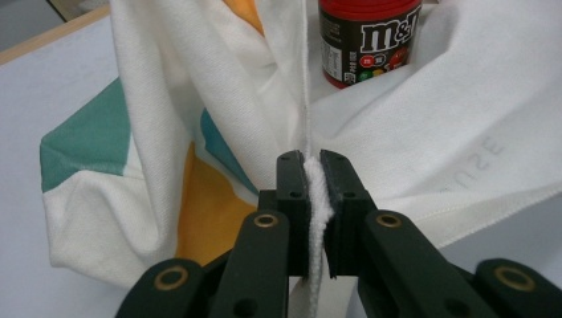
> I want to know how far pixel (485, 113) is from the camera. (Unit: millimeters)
Around 141 mm
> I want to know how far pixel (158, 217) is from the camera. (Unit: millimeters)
Around 128 mm
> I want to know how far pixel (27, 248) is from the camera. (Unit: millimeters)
Around 183 mm
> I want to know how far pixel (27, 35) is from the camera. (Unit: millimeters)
Around 1031 mm
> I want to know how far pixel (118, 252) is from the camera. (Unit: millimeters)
Around 138 mm
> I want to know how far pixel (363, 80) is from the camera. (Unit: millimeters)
Around 196 mm
